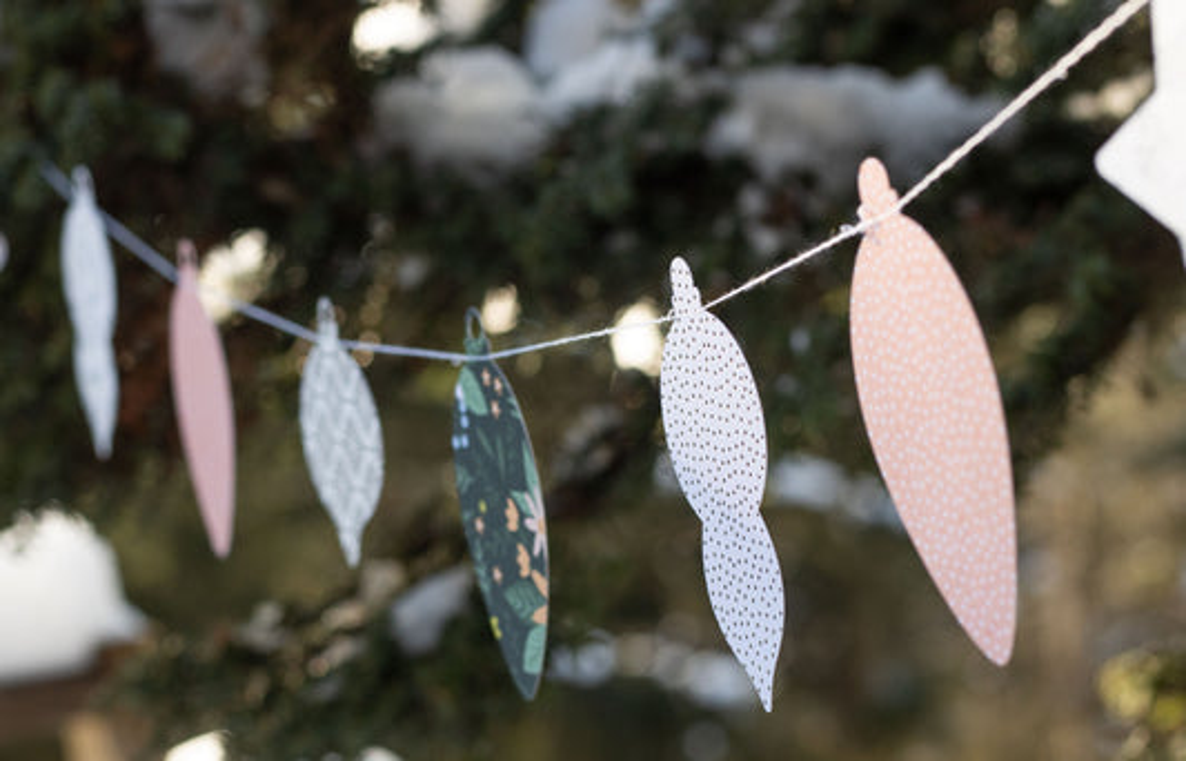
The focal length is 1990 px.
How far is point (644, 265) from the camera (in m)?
0.815
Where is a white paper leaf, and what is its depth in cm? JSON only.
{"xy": [722, 477], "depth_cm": 57.4}
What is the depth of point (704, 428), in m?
0.578
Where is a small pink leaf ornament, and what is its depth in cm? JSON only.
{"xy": [933, 417], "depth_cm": 53.8}
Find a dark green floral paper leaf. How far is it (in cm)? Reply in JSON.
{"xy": [501, 515], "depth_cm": 63.8}
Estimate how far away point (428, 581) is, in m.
0.849
